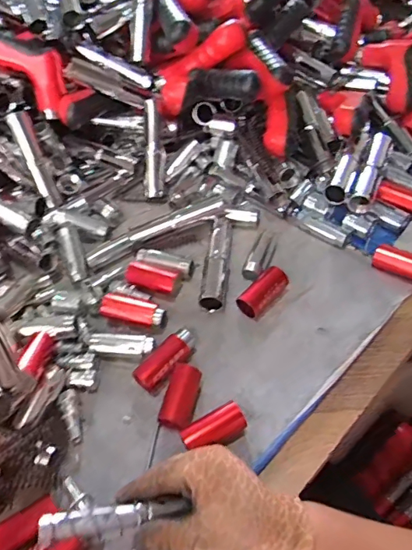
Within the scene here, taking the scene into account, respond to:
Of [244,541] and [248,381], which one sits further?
[248,381]

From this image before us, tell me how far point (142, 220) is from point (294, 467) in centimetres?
36.7

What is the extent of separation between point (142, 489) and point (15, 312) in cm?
28.7

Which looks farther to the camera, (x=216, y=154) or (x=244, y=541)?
(x=216, y=154)

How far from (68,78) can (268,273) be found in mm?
378

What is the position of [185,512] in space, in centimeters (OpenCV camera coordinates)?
(-1.6, 18.8, 37.7)

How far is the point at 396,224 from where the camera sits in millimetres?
604

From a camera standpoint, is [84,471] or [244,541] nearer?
[244,541]

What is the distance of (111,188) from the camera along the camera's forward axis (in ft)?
2.26

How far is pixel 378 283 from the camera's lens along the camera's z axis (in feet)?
1.86

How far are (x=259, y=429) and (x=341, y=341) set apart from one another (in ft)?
0.45

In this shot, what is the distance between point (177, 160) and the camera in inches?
26.73

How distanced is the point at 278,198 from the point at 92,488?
0.40m

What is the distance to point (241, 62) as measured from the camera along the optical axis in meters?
0.64

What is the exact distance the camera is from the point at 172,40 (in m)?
0.62

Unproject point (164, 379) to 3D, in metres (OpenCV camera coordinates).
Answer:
(-0.043, 0.109, 0.497)

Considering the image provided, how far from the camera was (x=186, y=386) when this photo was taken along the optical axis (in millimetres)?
477

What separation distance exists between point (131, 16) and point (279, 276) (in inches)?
15.82

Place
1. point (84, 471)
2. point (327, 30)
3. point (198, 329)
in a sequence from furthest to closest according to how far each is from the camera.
point (327, 30), point (198, 329), point (84, 471)

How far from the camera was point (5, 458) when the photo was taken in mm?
434

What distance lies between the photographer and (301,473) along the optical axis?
0.45 meters

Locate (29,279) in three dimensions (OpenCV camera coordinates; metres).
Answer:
(-0.213, 0.005, 0.578)

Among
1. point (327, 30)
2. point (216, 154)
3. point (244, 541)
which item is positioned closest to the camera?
point (244, 541)
